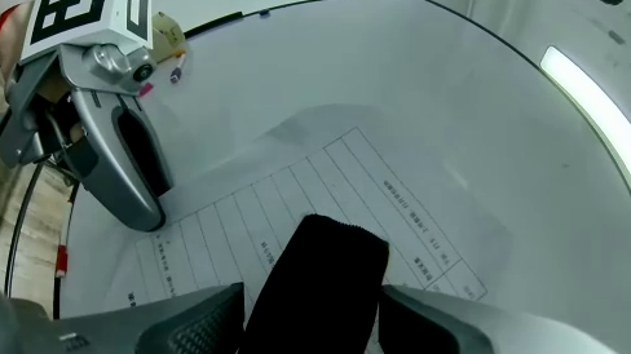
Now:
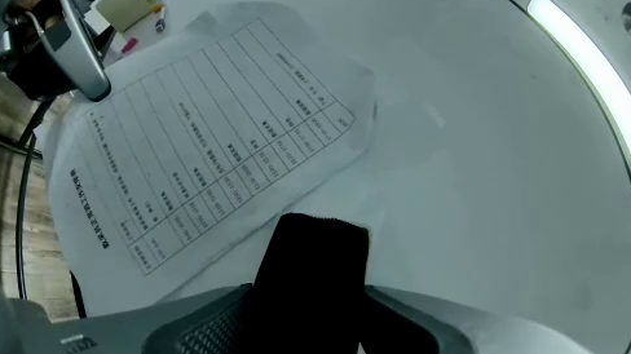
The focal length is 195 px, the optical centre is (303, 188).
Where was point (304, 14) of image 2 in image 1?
[330, 101]
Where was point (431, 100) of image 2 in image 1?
[474, 249]
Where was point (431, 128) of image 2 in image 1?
[469, 293]
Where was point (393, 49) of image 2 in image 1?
[436, 167]
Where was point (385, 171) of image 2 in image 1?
out of view
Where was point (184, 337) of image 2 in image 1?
on the gripper
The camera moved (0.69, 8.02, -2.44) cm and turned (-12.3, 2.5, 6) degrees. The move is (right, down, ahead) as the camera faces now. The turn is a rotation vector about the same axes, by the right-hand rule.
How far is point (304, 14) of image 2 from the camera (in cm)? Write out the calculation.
Same point in image 1: (330, 101)
Lens distortion: too large to triangulate
Depth by eye: about 18.7 cm
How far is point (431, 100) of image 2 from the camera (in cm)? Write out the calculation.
Same point in image 1: (474, 249)
Lens distortion: too large to triangulate
Depth by eye: about 13.9 cm
